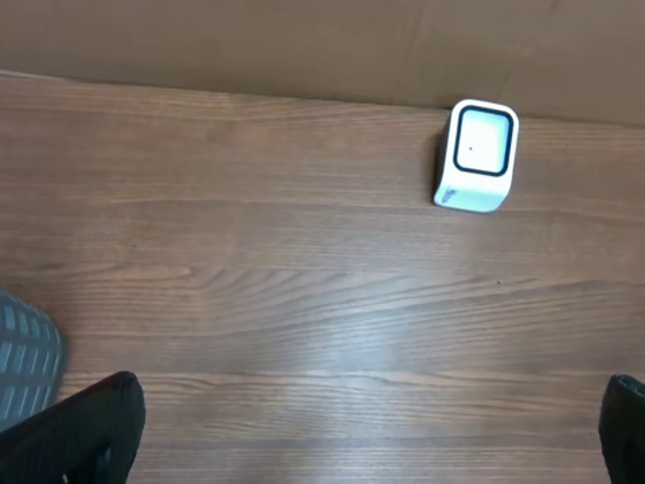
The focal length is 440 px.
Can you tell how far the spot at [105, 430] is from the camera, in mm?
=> 84 mm
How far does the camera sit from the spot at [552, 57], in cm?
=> 53.1 cm
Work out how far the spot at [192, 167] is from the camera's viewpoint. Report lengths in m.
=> 0.588 m
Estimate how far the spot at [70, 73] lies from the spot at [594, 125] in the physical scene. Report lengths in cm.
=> 76.3 cm
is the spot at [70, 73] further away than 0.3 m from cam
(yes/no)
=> yes
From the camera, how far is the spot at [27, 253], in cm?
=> 54.5 cm
